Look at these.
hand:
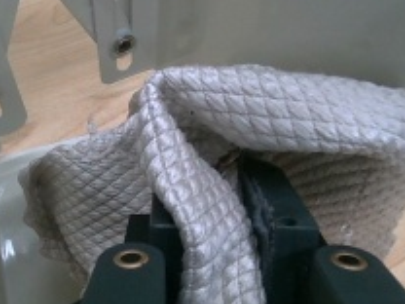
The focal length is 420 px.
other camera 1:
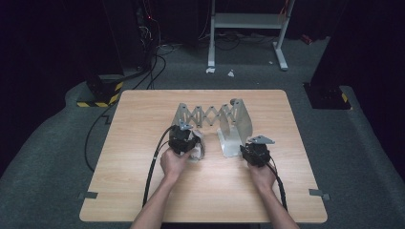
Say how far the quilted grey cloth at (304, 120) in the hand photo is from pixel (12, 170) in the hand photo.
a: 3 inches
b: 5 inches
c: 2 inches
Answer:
b
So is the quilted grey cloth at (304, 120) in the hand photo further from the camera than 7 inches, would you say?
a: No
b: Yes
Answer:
a
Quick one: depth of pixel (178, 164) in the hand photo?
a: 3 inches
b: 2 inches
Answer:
a
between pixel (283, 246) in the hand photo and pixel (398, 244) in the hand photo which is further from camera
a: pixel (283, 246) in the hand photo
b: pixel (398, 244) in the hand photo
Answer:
b
